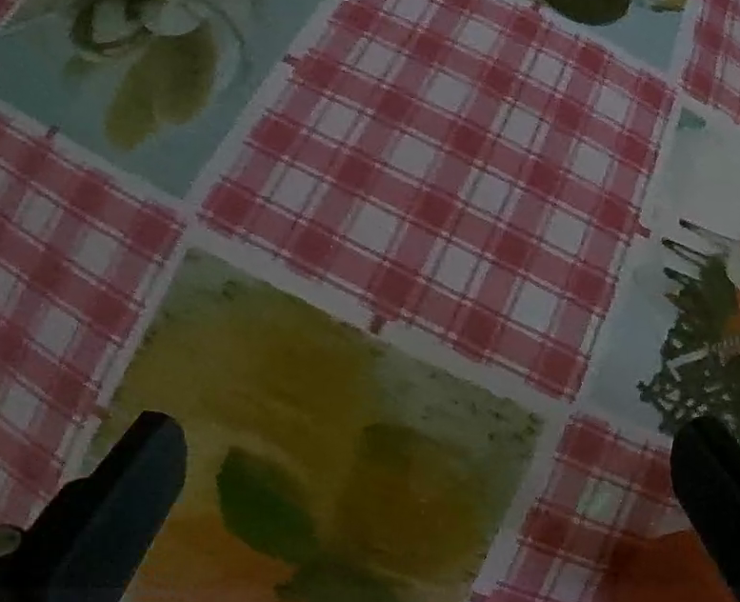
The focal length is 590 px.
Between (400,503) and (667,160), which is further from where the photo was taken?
(667,160)

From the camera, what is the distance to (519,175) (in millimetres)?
176

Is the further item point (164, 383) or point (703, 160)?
point (703, 160)

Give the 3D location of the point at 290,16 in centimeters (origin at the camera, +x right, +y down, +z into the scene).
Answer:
(-2.9, -9.7, 18.4)

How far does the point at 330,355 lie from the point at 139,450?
0.244ft

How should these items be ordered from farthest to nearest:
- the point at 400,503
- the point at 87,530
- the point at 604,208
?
the point at 604,208
the point at 400,503
the point at 87,530

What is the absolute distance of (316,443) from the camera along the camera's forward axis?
0.516 ft

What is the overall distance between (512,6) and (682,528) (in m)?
0.19

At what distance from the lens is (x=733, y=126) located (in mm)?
186

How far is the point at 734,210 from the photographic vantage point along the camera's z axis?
0.18 meters

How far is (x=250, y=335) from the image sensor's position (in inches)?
6.37

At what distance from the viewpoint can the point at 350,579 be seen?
0.15 m

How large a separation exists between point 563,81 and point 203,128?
122mm

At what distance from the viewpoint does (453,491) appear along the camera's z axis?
157 millimetres

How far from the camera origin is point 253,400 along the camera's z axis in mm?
159

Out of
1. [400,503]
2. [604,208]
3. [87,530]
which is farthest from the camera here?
[604,208]

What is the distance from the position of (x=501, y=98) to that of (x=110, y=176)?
0.13 metres

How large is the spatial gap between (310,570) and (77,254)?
0.373 feet

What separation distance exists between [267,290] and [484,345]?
0.06m

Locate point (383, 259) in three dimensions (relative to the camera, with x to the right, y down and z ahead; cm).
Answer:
(0.4, -1.2, 16.8)

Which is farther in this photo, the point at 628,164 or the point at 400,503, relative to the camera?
the point at 628,164

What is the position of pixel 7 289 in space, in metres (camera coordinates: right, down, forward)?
(-0.115, -0.001, 0.159)

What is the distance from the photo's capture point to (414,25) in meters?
0.18
